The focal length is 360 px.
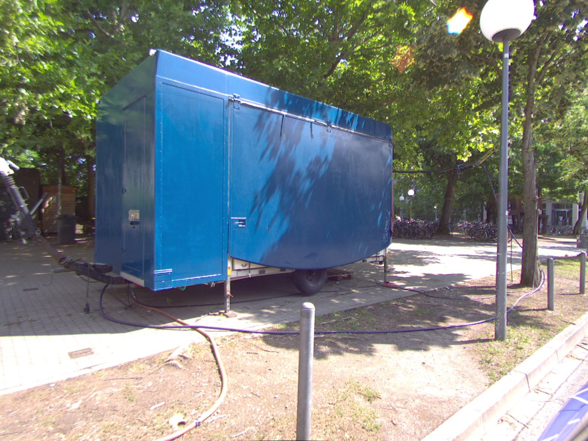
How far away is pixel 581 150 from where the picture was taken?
42.9 ft

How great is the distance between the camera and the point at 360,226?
640 centimetres

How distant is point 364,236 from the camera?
6.46 m

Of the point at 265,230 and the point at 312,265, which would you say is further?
the point at 312,265

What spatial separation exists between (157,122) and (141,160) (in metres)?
0.54

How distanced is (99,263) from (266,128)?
2.82m

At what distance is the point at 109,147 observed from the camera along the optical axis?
5.20 m

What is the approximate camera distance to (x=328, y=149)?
5796 millimetres

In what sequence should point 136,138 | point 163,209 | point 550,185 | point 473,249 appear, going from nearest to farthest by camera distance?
1. point 163,209
2. point 136,138
3. point 473,249
4. point 550,185

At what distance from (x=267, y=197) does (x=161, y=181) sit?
1480 millimetres

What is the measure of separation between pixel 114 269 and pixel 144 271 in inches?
42.3

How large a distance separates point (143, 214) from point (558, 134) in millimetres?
15359

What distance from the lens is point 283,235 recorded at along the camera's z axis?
5.20 m

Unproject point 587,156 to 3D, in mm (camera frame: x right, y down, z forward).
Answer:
(10599, -2241, 13291)

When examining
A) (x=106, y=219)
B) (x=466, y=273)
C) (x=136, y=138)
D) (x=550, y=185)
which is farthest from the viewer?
(x=550, y=185)

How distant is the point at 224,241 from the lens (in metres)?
4.56

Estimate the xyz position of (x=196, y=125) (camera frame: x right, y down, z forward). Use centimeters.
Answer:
(-116, -109, 429)

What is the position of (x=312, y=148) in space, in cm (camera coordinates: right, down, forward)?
(28, -106, 553)

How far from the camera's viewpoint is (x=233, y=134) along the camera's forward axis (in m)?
4.63

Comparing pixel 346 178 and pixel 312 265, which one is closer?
pixel 312 265

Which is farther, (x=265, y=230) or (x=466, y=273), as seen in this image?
(x=466, y=273)

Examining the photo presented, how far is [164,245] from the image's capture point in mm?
4054

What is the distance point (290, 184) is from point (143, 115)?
2.10 meters
